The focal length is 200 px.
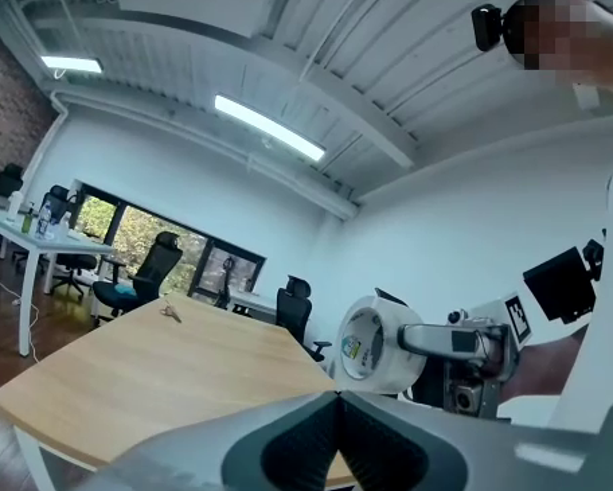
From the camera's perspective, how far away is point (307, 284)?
5.691 feet

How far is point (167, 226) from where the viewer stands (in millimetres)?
2798

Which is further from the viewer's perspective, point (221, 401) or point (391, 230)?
point (391, 230)

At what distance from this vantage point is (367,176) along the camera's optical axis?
112.11 inches

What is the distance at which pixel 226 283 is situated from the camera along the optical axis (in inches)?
93.97

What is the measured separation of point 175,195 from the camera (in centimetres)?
277.8

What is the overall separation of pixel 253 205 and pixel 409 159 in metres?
2.23

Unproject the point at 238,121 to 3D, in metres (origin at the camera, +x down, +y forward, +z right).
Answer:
(-1.715, 2.646, -0.941)

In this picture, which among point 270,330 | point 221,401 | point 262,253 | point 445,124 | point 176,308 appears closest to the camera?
point 221,401

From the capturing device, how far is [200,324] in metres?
0.80

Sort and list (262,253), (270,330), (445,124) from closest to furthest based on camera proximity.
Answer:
(270,330) < (445,124) < (262,253)

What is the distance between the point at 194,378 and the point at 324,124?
260.4 cm

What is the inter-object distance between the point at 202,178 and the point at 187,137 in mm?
622

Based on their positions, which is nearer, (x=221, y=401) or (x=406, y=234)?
(x=221, y=401)

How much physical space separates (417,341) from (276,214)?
3.19 metres

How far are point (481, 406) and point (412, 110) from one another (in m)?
2.24

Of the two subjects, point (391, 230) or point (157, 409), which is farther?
point (391, 230)

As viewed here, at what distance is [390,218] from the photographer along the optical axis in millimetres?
2192

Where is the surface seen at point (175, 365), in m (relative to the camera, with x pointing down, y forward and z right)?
(0.287, 0.419, -0.344)

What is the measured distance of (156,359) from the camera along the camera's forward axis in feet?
1.33

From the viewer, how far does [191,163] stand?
9.395 feet

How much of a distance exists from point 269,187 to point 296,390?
3.07 metres

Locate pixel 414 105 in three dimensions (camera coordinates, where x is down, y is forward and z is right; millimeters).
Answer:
(-1322, 1578, 931)
